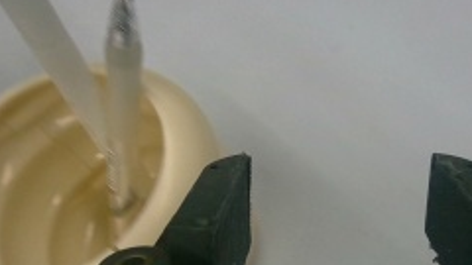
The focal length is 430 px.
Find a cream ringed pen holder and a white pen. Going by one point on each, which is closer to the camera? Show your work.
Cream ringed pen holder: at (20, 238), depth: about 16.5 cm
White pen: at (124, 53), depth: about 13.7 cm
Comparison: 13.7 < 16.5
Closer to the camera: white pen
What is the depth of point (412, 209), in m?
0.220
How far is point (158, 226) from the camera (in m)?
0.128
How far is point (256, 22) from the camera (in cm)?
28.9
